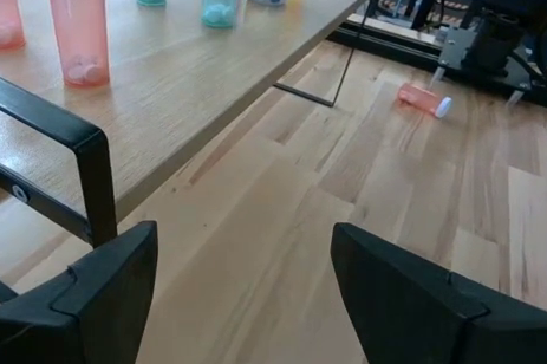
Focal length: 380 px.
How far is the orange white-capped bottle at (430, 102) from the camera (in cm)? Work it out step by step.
Actual span ≈ 6.6 cm
Edge pixels: (398, 91), (448, 109)
Span in pixels = √((448 − 398)² + (109 − 91)²) = 53 px
Depth = focal length × actual span ÷ span in pixels = 380 × 6.6 ÷ 53 = 47.3 cm
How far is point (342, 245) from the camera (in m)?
0.10
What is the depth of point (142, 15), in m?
0.26
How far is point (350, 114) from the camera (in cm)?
47.9
